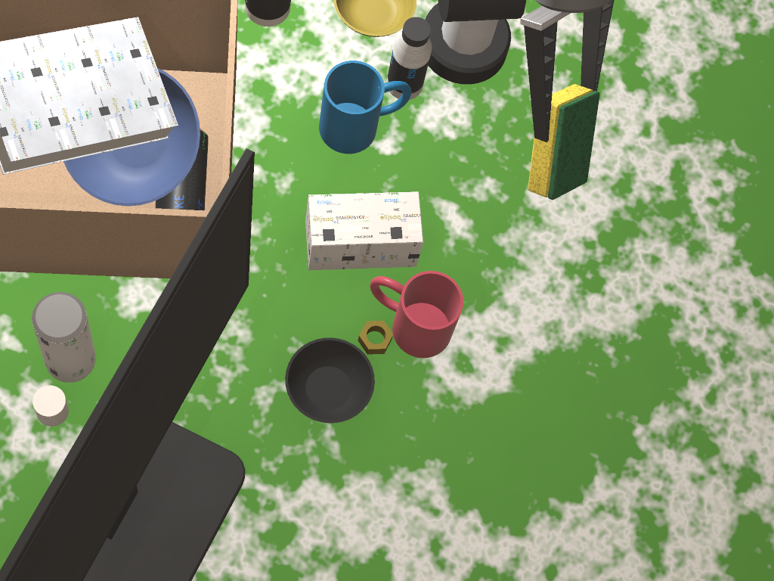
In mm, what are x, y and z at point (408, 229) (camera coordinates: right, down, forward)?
(23, -65, 1726)

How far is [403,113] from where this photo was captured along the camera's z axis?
1.85 meters

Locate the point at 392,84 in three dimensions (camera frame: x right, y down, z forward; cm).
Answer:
(0.6, -22.5, 177.0)

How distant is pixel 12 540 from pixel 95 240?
31.4cm

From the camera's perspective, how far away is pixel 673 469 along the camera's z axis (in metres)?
1.73

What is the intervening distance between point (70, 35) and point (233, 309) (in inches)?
12.79

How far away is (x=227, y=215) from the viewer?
1384mm

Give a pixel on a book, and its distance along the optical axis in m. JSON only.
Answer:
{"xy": [79, 94], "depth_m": 1.632}

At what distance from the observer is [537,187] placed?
144.6cm

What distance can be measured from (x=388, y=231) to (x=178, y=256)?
224 mm

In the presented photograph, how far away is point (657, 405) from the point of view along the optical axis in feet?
5.76

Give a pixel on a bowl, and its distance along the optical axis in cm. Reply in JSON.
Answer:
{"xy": [329, 380], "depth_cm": 172.5}

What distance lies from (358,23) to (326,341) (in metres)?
0.40

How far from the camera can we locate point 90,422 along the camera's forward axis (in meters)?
1.27

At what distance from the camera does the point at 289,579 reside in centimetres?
164.8

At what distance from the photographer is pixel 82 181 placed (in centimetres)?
171.8

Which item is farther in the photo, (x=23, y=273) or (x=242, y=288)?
(x=23, y=273)

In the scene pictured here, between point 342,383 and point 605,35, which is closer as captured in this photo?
point 605,35

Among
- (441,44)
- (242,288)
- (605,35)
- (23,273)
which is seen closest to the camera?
(605,35)
